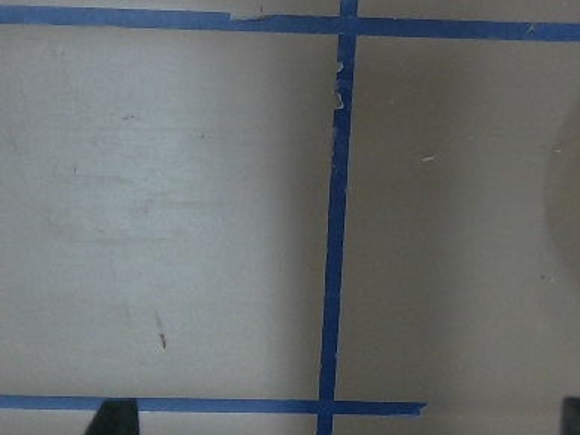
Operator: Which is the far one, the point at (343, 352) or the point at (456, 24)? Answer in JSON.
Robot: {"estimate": "point at (343, 352)"}
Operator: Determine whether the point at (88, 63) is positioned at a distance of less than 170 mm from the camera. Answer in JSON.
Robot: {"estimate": false}
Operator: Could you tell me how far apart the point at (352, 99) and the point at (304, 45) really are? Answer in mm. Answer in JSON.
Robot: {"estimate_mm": 40}
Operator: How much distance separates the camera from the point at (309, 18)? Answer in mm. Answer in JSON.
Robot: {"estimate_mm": 371}
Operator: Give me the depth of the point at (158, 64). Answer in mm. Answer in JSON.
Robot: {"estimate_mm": 377}
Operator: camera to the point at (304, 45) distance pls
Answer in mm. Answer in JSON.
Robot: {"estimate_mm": 376}
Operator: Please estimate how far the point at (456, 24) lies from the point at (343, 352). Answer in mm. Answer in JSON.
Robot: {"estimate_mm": 209}
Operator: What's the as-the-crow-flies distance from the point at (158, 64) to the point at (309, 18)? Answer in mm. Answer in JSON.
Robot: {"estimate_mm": 87}
